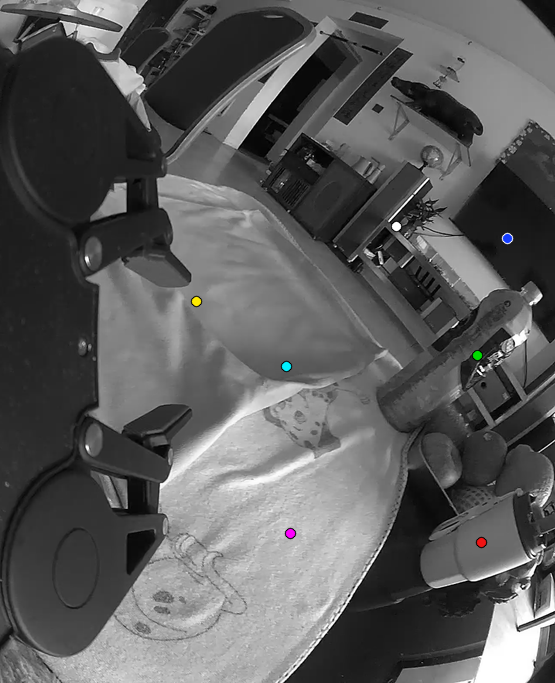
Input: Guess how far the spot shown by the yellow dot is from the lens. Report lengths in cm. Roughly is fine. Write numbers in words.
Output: thirty-five centimetres
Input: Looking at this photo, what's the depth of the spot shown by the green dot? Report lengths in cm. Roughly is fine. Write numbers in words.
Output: thirty-five centimetres
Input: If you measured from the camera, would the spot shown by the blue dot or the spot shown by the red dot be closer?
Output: the spot shown by the red dot
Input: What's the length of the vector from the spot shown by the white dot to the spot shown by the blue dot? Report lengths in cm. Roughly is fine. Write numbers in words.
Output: eighty-eight centimetres
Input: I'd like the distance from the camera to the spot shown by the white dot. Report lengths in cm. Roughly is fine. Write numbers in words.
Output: two hundred twelve centimetres
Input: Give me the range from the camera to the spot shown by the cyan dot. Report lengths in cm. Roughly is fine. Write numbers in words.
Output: thirty-six centimetres
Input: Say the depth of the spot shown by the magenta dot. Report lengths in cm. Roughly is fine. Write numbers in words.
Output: twenty-three centimetres
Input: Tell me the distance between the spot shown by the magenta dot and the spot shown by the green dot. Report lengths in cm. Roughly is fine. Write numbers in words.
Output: thirty-two centimetres
